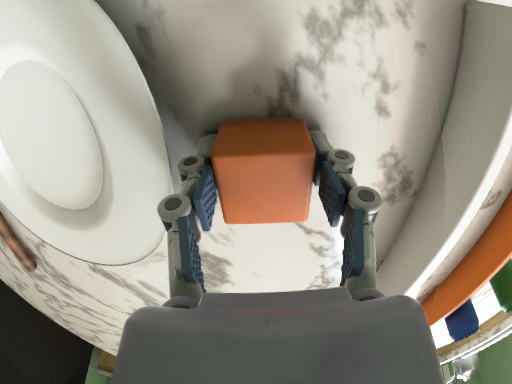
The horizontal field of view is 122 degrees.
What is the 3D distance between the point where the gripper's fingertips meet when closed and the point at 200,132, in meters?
0.05

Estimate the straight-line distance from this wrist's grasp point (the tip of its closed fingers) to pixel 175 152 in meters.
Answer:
0.06

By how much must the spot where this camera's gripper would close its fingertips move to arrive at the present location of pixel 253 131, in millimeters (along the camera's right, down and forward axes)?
(-7, -14, -15)

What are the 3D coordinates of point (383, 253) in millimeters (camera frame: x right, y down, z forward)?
(138, 67, 230)

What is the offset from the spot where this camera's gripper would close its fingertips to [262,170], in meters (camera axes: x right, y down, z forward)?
(-0.003, 0.008, -0.024)

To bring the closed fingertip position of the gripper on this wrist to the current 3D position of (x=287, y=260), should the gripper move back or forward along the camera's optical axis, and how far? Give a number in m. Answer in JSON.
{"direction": "forward", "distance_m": 0.095}

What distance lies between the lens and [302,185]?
0.12 m

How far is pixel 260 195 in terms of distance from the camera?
0.12 metres

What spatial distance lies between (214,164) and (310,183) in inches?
1.91

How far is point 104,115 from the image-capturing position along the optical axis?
0.350 feet

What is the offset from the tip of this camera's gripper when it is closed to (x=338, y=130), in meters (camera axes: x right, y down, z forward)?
(0.046, -0.021, 0.003)

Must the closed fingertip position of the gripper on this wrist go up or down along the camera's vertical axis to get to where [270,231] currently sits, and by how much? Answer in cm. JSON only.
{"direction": "down", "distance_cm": 5.2}

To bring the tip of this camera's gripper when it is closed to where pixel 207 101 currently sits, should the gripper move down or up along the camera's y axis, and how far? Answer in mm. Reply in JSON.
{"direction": "up", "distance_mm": 35}

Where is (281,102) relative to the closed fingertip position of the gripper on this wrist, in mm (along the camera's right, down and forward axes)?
(9, -34, -7)

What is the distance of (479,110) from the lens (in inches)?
3.64

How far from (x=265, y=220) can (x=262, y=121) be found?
5.7 centimetres

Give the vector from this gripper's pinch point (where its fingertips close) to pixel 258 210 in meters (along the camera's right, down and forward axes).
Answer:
(-0.005, 0.028, -0.007)

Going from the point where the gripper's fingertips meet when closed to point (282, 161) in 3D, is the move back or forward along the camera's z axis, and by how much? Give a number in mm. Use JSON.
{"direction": "back", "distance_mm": 28}

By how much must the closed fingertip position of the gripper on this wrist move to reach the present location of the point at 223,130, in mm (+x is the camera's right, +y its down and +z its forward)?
(-24, -16, -11)

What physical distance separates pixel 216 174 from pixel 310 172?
0.05m
